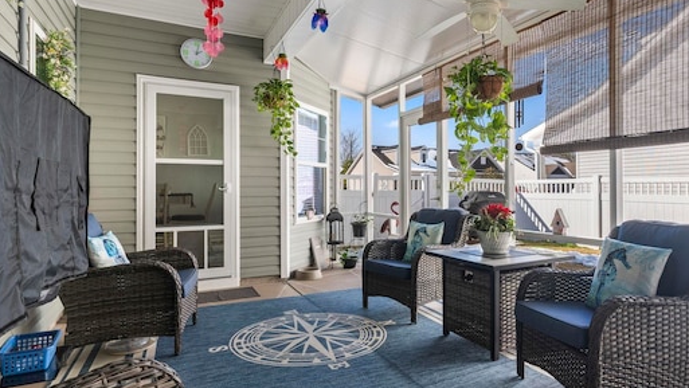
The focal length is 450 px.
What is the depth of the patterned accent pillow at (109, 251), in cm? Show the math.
Edges: (89, 258), (126, 253)
Physical span ≈ 26.2 cm
Span in the image = √((126 - 89)² + (258 - 253)²) = 37 px
Distance = focal length × physical span / span in the image = 450 × 26.2 / 37 = 318.6 cm
